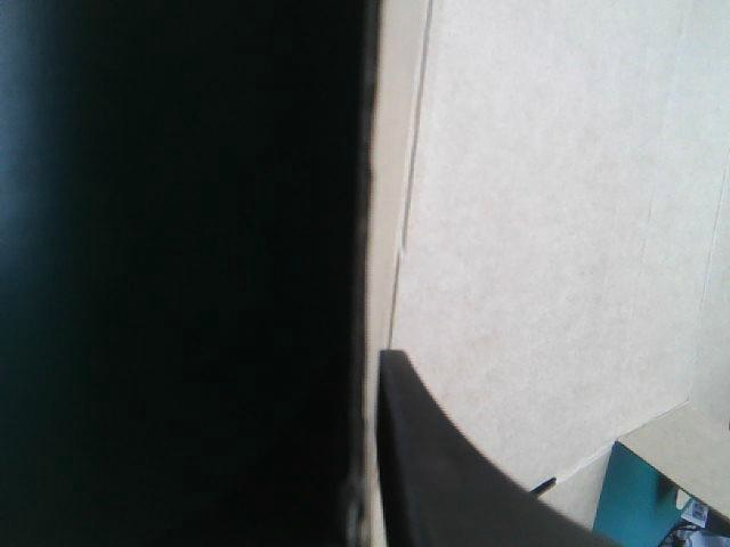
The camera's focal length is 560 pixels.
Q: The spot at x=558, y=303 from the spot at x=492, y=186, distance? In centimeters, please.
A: 7.0 cm.
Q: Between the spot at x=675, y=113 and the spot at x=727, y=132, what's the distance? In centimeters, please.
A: 7.6 cm.
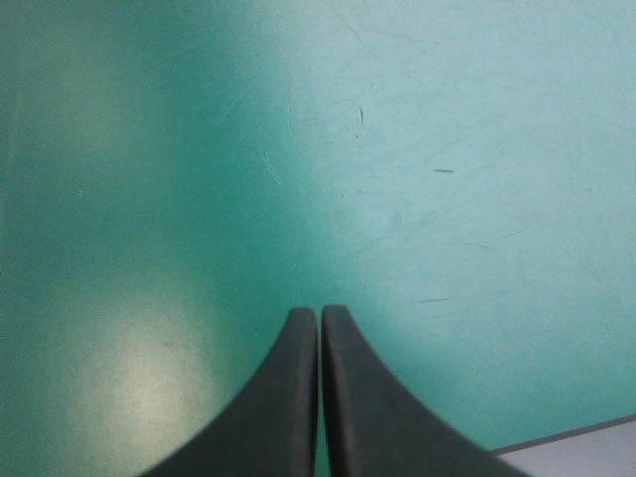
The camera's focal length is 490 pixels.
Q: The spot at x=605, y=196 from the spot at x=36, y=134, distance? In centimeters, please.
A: 28.5 cm.
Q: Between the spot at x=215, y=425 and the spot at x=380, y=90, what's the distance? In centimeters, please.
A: 20.7 cm.
